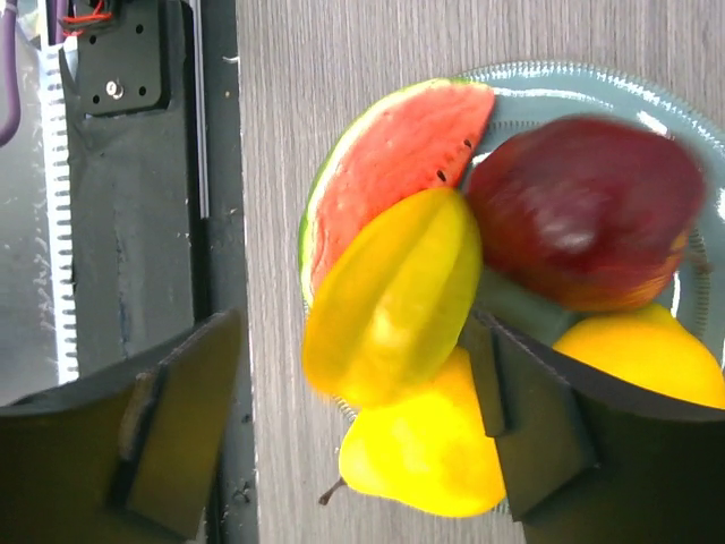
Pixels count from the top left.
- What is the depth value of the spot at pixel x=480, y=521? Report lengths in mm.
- 244 millimeters
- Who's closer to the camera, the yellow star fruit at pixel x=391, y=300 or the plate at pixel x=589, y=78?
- the yellow star fruit
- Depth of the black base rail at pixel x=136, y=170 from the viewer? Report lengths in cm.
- 30.2 centimeters
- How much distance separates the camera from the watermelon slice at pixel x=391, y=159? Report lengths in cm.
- 19.2 centimeters
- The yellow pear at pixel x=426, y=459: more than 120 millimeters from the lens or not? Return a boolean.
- true
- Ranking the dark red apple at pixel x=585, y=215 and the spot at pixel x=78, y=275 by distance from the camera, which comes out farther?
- the spot at pixel x=78, y=275
